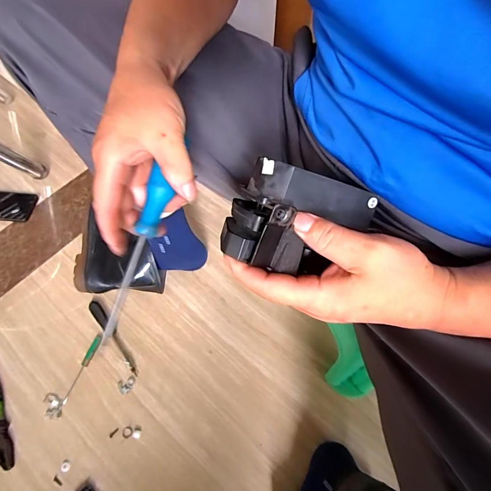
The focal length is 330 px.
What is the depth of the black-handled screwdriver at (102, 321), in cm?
61.2
